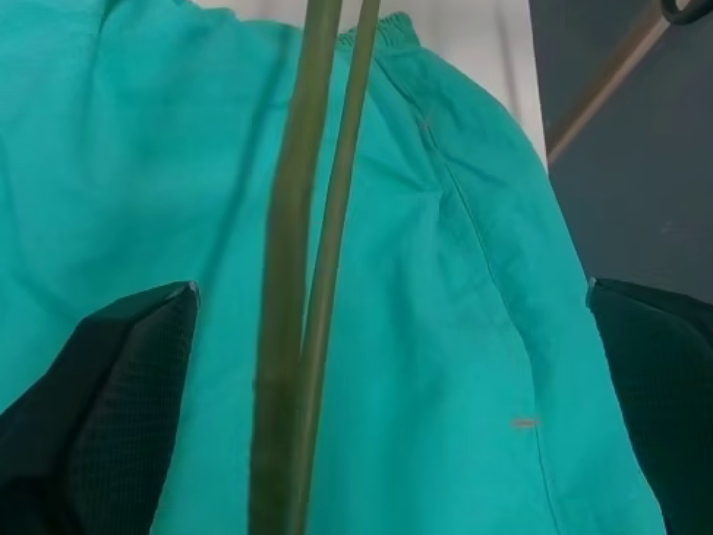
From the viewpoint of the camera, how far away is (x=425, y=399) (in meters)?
0.178

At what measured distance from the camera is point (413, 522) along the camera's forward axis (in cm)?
16.1

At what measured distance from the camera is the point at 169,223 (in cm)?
18.2

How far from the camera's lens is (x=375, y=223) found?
211mm

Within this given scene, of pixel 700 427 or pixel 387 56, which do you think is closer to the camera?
pixel 700 427

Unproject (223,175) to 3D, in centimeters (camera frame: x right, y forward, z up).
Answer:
(-4.5, 19.3, 3.1)

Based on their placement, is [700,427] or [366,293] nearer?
[700,427]

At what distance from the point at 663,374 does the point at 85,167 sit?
16.8 cm

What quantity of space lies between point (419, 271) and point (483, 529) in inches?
3.30

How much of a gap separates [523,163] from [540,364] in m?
0.084

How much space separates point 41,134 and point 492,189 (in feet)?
0.529

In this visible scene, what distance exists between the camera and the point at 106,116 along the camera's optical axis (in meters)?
0.189

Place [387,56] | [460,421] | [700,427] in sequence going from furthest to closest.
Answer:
[387,56] > [460,421] > [700,427]

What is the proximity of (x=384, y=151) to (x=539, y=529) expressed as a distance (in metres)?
0.141

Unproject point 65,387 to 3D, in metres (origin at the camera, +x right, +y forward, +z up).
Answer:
(-0.034, 0.066, -0.014)

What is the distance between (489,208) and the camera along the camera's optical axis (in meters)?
0.223

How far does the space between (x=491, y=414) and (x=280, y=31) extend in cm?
15.9

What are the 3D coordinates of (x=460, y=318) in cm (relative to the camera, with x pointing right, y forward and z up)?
(3.5, 19.4, -1.7)

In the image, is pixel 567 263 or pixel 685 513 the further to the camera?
pixel 567 263

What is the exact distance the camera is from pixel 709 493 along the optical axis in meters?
0.072

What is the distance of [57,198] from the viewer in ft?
0.567

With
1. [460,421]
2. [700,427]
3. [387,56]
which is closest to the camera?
[700,427]

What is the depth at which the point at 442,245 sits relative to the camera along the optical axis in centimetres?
21.6
